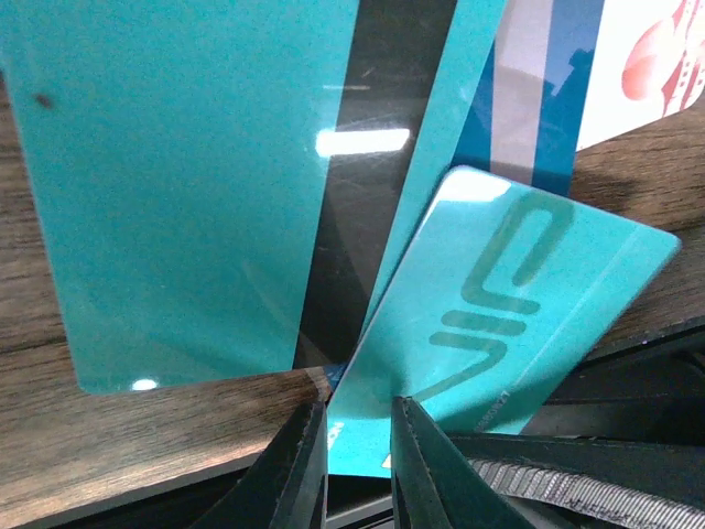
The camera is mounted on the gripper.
[INFO] pixel column 497, row 438 distance from viewpoint: 10.2 centimetres
[INFO] estimated depth of pixel column 535, row 422: 11.6 centimetres
[INFO] distance between pixel column 392, row 128 and pixel column 607, row 149: 4.6 centimetres
[INFO] pixel column 488, row 138 camera depth: 6.7 centimetres
[INFO] est. distance pixel column 535, row 422 to pixel column 246, row 291: 8.9 centimetres
[INFO] camera depth of pixel column 392, row 128: 6.1 centimetres
[INFO] depth of pixel column 607, row 149: 8.0 centimetres
